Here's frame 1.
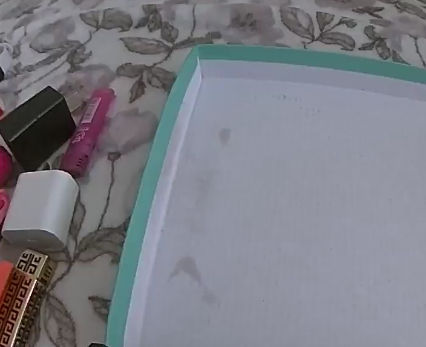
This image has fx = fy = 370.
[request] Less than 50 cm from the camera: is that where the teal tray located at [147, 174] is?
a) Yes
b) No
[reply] a
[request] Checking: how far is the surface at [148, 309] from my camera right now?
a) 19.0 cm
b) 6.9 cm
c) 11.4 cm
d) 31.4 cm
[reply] a
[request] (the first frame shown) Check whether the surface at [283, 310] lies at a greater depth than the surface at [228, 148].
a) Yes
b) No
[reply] b
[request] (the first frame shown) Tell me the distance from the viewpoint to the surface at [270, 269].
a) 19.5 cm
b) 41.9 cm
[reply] a
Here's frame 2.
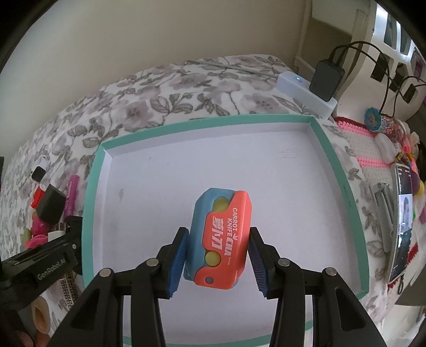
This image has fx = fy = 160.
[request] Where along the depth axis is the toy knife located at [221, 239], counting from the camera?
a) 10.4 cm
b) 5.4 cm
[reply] a
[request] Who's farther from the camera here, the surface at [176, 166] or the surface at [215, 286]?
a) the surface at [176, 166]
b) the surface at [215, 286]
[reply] a
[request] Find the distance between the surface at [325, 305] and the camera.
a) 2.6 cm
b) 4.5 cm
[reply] b
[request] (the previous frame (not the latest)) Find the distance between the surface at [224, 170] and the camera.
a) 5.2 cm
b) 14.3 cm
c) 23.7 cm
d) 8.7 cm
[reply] c
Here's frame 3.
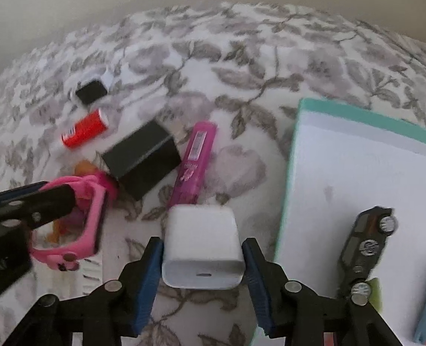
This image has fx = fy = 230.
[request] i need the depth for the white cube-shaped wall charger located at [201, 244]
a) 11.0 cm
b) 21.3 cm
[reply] a
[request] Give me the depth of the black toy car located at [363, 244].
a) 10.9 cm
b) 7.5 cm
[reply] a
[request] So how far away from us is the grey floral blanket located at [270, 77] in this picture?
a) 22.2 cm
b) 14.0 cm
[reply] a
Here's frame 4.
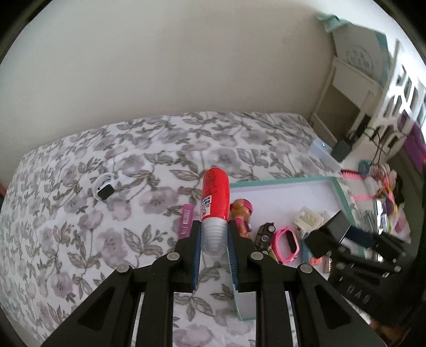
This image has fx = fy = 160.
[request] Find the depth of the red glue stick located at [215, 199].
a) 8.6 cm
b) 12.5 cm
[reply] b
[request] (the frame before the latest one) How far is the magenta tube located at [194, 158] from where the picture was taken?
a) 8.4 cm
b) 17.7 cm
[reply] b
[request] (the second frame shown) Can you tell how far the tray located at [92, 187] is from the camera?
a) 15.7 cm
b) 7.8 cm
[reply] a
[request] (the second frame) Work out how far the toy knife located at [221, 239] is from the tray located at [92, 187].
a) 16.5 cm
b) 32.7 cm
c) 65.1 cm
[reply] a
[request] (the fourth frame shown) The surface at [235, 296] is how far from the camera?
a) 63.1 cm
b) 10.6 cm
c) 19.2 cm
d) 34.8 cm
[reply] c
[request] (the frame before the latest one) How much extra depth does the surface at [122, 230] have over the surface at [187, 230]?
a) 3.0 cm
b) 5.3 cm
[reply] b
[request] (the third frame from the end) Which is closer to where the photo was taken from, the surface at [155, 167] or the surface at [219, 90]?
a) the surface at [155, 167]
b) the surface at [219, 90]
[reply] a
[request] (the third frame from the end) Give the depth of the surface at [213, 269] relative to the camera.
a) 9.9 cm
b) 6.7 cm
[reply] a
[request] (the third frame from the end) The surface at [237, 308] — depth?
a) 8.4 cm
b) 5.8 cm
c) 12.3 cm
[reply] c
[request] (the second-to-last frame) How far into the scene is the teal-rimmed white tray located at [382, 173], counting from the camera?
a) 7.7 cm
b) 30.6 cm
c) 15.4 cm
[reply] c
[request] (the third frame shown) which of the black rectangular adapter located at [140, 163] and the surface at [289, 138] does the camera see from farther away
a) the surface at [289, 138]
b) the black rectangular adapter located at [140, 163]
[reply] a
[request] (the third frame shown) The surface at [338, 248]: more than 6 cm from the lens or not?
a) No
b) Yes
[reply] b
